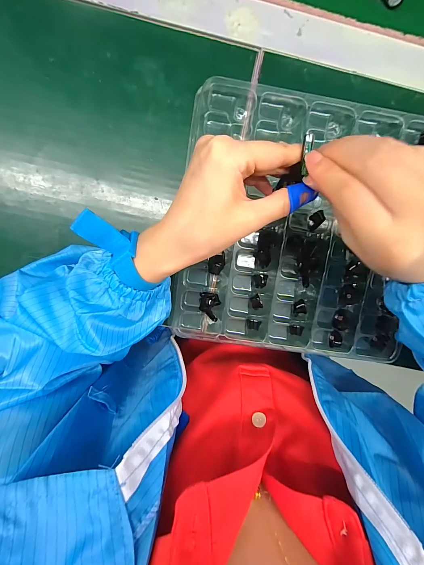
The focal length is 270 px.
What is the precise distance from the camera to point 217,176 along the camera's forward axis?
165 millimetres

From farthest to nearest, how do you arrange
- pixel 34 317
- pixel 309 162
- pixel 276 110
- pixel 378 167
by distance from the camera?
pixel 276 110, pixel 34 317, pixel 309 162, pixel 378 167

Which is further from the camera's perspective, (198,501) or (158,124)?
(158,124)

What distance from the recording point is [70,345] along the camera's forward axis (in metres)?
0.214

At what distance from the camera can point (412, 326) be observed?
196 millimetres

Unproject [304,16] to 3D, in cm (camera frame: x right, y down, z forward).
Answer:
(9.1, -26.2, 26.5)

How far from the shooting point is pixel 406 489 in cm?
20.3

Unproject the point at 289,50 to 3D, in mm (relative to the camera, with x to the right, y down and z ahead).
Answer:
(79, -235, 272)

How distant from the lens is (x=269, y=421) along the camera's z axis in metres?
0.220

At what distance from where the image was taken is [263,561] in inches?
6.15

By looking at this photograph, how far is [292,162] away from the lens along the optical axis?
0.591ft

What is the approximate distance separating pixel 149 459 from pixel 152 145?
0.912ft

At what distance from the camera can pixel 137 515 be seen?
14.8cm

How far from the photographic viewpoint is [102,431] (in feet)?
0.745

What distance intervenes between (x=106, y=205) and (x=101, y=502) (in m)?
0.250

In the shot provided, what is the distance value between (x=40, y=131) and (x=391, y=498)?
1.455 ft

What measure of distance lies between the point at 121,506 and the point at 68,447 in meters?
0.073

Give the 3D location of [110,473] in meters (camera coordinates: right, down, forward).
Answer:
(-0.058, 0.109, 0.154)

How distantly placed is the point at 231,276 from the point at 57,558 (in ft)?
0.759

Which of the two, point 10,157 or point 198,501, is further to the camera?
point 10,157

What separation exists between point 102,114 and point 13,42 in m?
0.100

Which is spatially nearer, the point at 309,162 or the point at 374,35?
the point at 309,162

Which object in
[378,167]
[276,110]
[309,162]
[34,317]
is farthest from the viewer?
[276,110]
